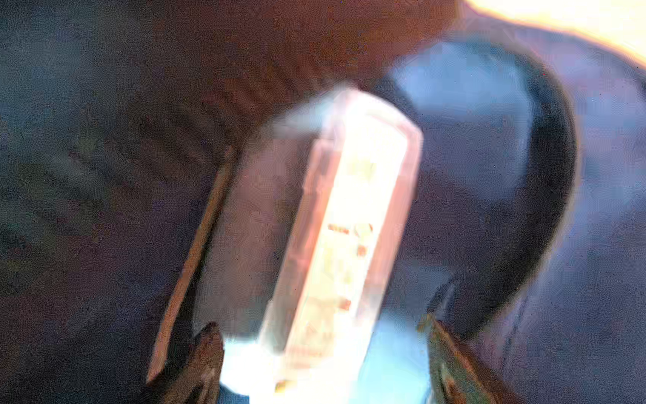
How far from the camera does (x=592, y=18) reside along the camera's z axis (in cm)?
17.1

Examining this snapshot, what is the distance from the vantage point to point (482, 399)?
65 mm

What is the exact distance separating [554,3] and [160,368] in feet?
1.070

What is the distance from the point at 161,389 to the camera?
0.066m

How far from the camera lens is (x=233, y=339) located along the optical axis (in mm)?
116

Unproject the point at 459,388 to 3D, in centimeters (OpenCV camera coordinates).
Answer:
(4.0, 5.1, 7.7)

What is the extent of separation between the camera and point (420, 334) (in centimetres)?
14.9

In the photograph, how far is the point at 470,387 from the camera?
7.0cm

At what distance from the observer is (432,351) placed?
9.3 centimetres

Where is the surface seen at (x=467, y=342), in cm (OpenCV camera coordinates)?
(8.2, 7.4, 14.8)

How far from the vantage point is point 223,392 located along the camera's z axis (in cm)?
13.0
